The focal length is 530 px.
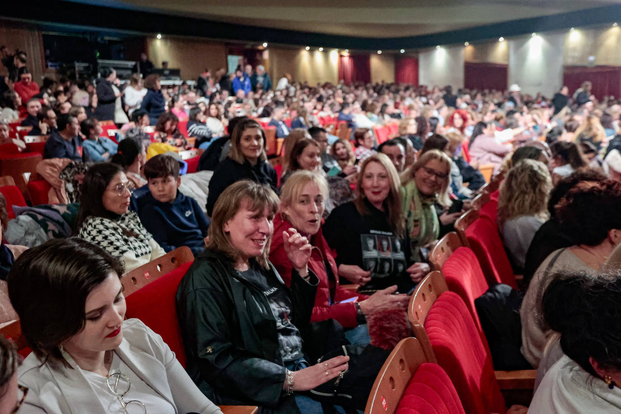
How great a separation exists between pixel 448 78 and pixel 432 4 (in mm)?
6100

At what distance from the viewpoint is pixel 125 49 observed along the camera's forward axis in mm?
15625

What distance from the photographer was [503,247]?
10.0 ft

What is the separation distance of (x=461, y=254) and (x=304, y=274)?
768 mm

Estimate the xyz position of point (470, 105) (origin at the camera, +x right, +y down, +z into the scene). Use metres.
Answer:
(4.45, -2.83, 14.69)

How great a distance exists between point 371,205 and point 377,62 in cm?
2288

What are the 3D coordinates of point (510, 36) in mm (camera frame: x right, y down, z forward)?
(6690, -5707, 17672)

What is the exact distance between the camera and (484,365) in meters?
1.85

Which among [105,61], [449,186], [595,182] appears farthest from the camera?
[105,61]

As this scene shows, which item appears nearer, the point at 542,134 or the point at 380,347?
the point at 380,347

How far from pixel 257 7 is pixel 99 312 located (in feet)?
50.6

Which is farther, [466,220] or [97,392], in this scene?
[466,220]

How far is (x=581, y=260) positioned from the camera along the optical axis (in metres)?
1.92

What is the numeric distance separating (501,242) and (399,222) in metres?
0.63

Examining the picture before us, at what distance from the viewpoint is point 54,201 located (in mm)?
3562

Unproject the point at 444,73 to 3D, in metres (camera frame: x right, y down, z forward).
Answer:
(5.64, -5.62, 22.23)

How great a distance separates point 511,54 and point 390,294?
19431 millimetres

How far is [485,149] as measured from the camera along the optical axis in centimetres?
682

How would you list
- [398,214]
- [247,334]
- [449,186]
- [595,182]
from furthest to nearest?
[449,186] > [398,214] > [595,182] > [247,334]

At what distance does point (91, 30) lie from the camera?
46.9 feet

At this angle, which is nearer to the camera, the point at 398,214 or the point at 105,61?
the point at 398,214

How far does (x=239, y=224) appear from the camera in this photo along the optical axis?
69.8 inches

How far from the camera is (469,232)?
277 cm
